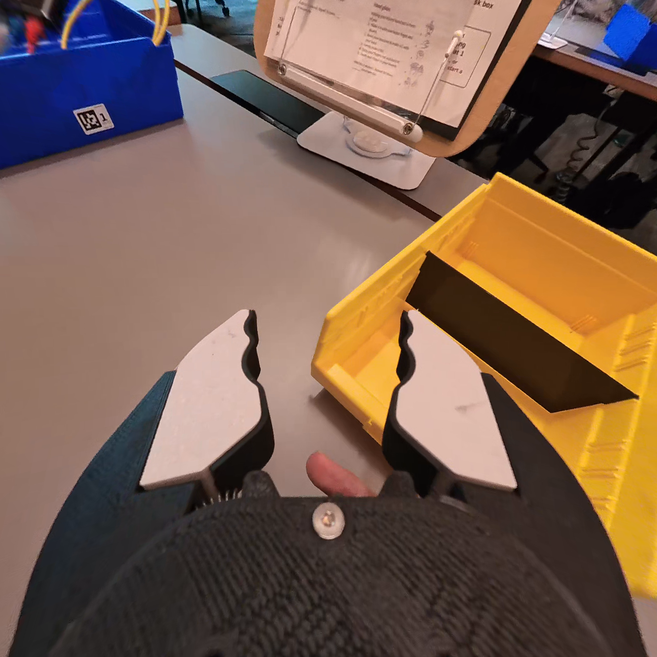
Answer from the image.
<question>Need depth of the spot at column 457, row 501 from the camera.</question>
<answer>around 60 millimetres</answer>
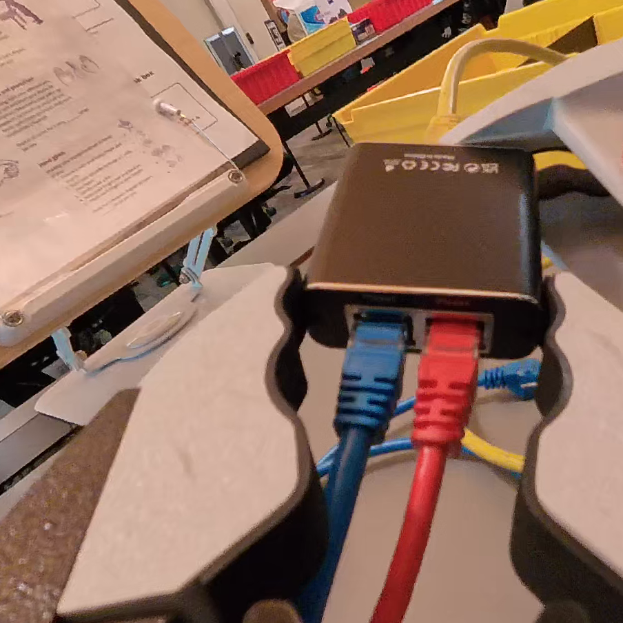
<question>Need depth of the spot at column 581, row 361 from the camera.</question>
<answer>around 88 millimetres</answer>
